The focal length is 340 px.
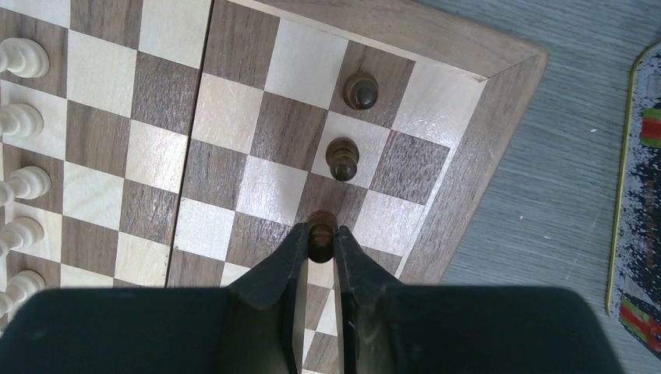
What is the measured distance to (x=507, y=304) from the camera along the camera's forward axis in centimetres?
3.3

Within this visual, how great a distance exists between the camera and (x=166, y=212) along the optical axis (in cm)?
17.1

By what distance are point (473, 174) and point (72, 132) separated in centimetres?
19.2

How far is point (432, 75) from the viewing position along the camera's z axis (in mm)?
146

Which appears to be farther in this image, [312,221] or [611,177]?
[611,177]

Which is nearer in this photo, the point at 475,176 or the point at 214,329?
the point at 214,329

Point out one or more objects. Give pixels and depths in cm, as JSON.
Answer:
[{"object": "yellow tray", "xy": [620, 234], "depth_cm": 19.2}, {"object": "grey table", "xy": [546, 195], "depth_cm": 19.0}, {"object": "dark pawn", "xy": [322, 226], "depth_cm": 14.6}, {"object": "board", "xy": [499, 71], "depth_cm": 14.5}]

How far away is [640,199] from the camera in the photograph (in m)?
0.174

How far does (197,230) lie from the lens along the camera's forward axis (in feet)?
0.571

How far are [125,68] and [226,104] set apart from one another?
0.152ft

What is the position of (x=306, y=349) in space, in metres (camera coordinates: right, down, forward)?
(-0.012, 0.095, 0.200)

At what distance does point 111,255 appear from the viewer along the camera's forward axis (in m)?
0.181

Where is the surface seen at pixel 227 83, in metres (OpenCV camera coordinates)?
(-0.044, -0.048, 0.149)

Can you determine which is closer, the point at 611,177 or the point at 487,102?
the point at 487,102

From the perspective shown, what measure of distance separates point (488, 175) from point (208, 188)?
0.446ft

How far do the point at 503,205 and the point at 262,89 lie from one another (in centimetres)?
14.7

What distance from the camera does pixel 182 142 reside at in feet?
0.520

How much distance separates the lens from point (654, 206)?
16.7 cm
